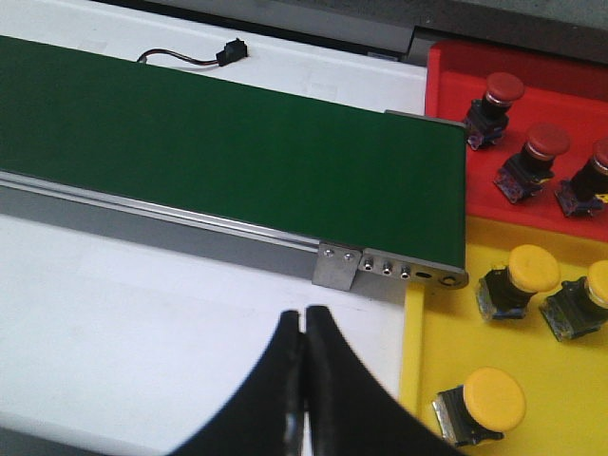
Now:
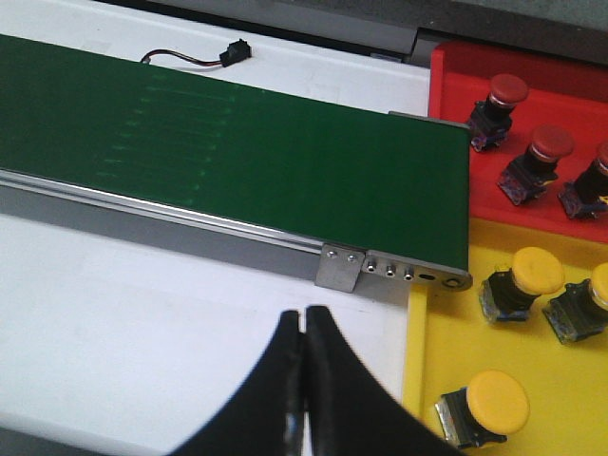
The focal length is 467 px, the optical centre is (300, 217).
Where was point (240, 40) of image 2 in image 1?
[237, 39]
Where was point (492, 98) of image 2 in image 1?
[488, 96]
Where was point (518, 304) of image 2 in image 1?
[514, 302]
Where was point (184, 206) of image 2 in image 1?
[183, 206]
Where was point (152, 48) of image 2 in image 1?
[149, 48]
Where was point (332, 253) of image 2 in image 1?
[328, 251]
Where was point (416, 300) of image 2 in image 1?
[413, 298]
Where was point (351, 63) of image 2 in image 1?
[348, 62]
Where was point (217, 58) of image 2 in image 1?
[213, 57]
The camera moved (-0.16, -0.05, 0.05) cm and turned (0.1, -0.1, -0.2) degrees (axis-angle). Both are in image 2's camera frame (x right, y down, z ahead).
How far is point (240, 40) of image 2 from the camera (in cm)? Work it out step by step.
Match in image 1: (237, 39)
Lens distortion: small
With the camera's turn undone = (237, 39) rotated by (-0.1, 0.1, 0.2) degrees = (238, 40)
Disparity in x = 238 - 240 = -2 px, too small to triangulate
Estimated depth ≈ 56.5 cm
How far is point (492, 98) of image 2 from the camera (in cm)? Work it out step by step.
Match in image 1: (488, 96)
Lens distortion: small
With the camera's turn undone = (488, 96) rotated by (-0.1, 0.1, 0.2) degrees = (489, 97)
Disparity in x = 489 - 492 = -3 px, too small to triangulate
Estimated depth ≈ 45.6 cm
